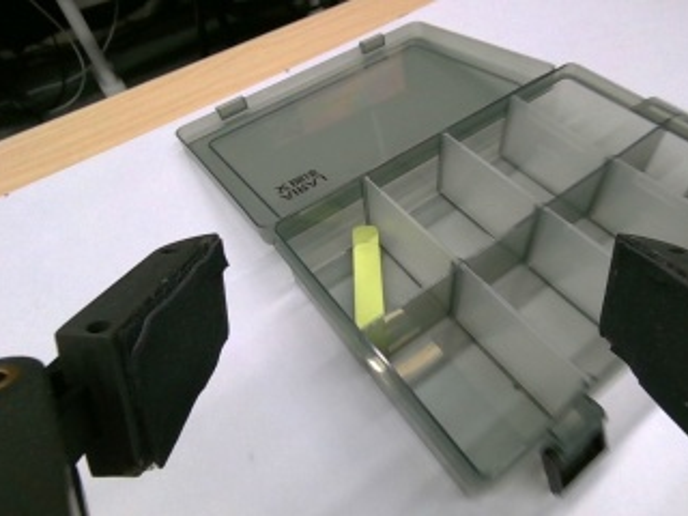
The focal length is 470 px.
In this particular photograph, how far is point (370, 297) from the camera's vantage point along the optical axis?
20.9 cm

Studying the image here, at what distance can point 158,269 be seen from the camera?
8.7 cm

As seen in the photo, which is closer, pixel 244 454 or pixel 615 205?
pixel 244 454

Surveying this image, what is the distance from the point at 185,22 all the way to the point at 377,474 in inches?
70.93

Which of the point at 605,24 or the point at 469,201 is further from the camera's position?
the point at 605,24

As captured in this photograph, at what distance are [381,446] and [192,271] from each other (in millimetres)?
125

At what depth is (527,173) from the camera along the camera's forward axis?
258 millimetres

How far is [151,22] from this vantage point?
1.65 m

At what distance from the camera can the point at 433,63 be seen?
328mm

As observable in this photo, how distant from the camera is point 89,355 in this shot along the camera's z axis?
68mm

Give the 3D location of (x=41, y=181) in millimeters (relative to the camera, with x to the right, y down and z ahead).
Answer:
(-185, -47, 302)

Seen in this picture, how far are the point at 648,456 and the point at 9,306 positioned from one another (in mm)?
296

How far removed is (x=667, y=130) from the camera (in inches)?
8.71

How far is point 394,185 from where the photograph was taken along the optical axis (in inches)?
9.58

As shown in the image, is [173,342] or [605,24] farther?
[605,24]

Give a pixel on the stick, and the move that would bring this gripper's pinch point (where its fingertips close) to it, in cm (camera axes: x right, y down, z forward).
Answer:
[368, 289], offset (-0.8, 1.2, 10.1)

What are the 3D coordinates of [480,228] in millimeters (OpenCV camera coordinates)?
(72, -15, 239)

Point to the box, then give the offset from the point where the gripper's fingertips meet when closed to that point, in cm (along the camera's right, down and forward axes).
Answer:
(465, 179), offset (4.2, -4.1, 11.9)

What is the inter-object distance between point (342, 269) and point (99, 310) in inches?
6.48
